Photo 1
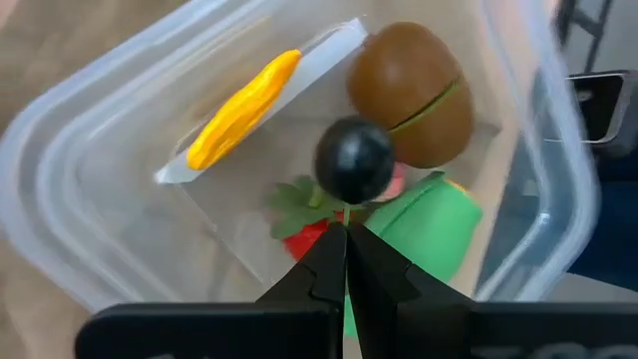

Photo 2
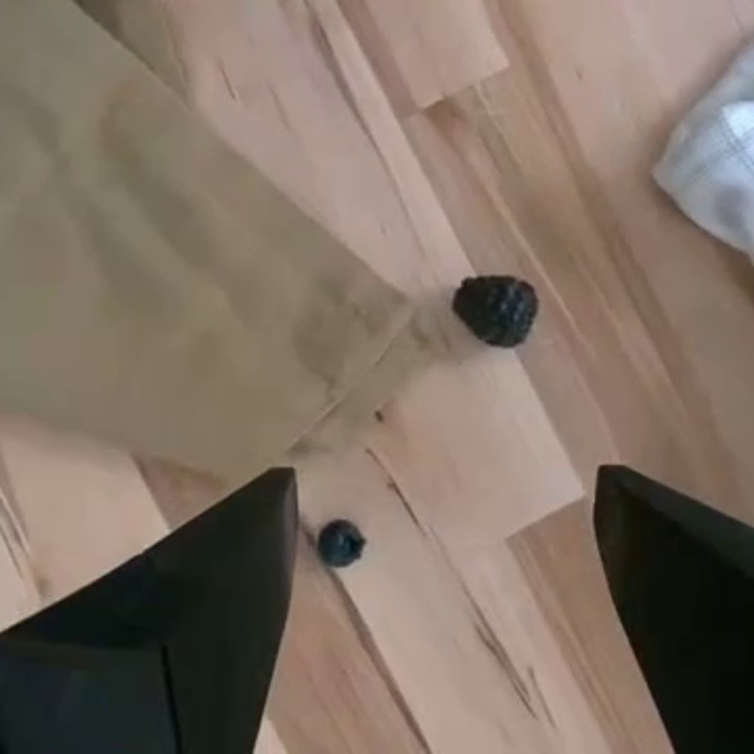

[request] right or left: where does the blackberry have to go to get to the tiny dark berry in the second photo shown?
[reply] left
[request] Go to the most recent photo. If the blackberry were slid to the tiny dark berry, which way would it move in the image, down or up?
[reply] down
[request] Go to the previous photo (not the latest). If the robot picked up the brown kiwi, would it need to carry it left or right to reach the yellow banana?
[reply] left
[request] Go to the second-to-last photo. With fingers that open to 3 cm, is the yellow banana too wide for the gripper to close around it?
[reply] nope
